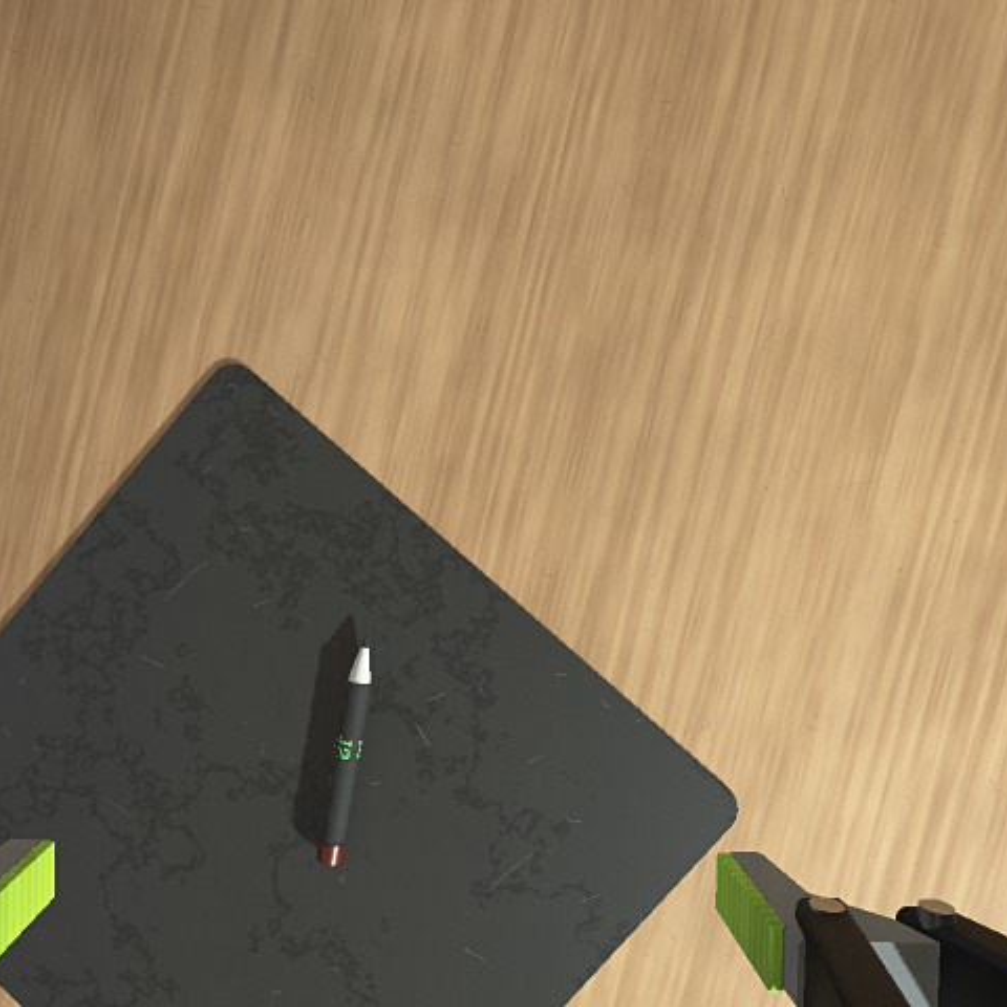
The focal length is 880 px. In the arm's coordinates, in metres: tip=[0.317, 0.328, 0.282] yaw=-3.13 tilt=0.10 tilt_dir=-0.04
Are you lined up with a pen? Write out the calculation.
Pen: at (345, 760)
Going straight down, the gripper lands at: (475, 635)
Gap right in the image: about -0.053 m
Gap up in the image: about -0.052 m
Image right, in the arm's axes = (cos(yaw), sin(yaw)) = (cos(-3.13), sin(-3.13)) = (-1.000, -0.012)
Image up, in the arm's axes = (-sin(yaw), cos(yaw)) = (0.012, -1.000)
Move = gap right * image right + gap up * image up = -0.053 * (-1.000, -0.012) + (-0.052) * (0.012, -1.000) = (0.052, 0.053) m
Goal = tip + move = (0.317, 0.328) + (0.052, 0.053) = (0.369, 0.381) m
Length of the move = sqrt(0.052^2 + 0.053^2) = 0.074 m
Lined up (within 0.02 m)? 0.074 >= 0.02, so no
